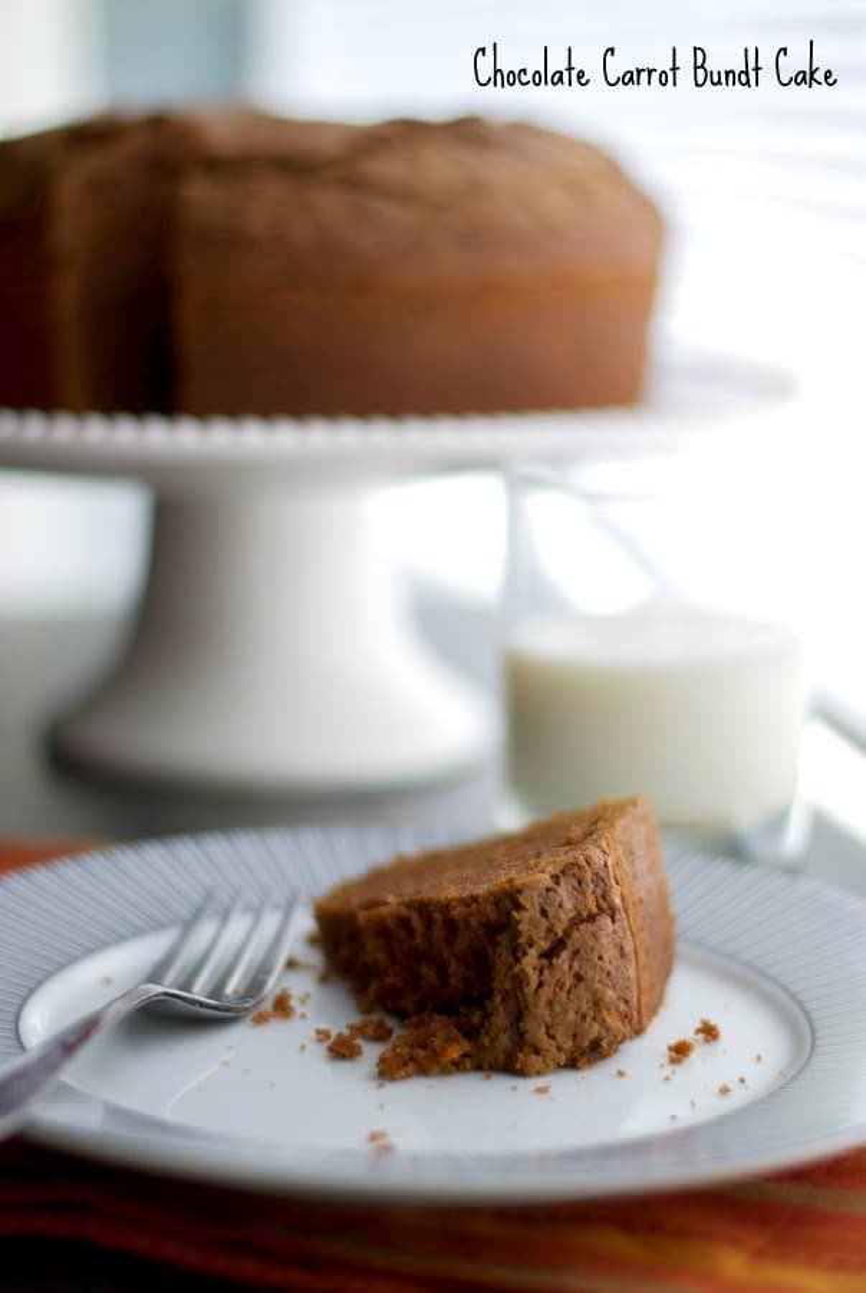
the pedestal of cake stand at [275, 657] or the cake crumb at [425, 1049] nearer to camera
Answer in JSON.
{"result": "cake crumb"}
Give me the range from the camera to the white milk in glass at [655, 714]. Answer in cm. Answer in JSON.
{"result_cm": 69.1}
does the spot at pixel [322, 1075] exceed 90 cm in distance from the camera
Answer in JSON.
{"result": false}
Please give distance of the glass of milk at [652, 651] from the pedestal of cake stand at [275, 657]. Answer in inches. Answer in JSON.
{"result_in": 6.3}
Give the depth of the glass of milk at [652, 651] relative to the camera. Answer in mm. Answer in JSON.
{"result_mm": 692}
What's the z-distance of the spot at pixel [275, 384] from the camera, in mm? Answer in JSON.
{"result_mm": 774}
